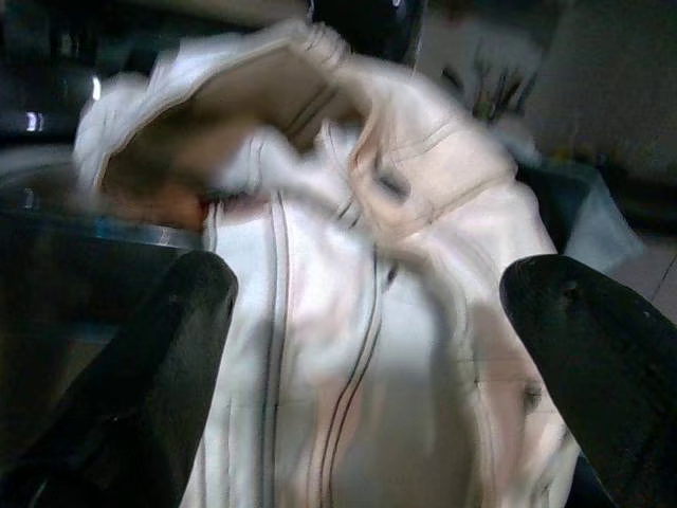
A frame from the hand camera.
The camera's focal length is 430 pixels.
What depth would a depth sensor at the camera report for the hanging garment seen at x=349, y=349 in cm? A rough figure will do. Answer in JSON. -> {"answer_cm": 14}
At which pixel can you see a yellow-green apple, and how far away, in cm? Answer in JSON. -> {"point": null, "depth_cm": null}
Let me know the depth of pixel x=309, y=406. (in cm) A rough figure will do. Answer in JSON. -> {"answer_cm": 14}
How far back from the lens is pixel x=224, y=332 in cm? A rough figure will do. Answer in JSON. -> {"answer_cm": 10}
